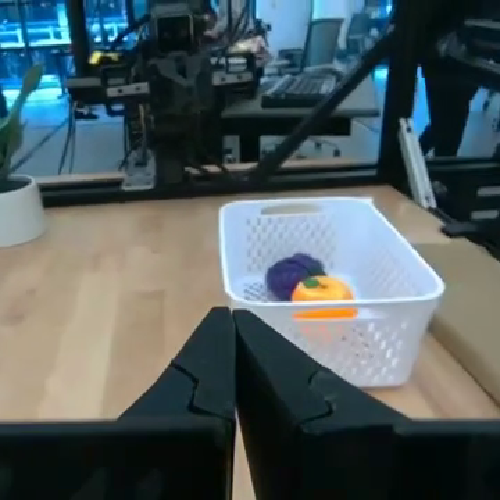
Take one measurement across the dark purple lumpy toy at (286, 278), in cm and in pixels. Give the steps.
Real span ≈ 5.1 cm
Opposite edges: (270, 291), (313, 258)
Span in pixels = √((313 − 270)² + (291 − 258)²) = 54 px
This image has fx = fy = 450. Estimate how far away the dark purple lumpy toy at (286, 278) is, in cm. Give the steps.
Distance = focal length × real span / span in pixels = 450 × 5.1 / 54 = 42.5 cm
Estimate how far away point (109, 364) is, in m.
0.381
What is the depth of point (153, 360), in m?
0.383
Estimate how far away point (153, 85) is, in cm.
51.4
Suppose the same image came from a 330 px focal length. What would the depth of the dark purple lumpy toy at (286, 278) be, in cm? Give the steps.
Distance = focal length × real span / span in pixels = 330 × 5.1 / 54 = 31.2 cm
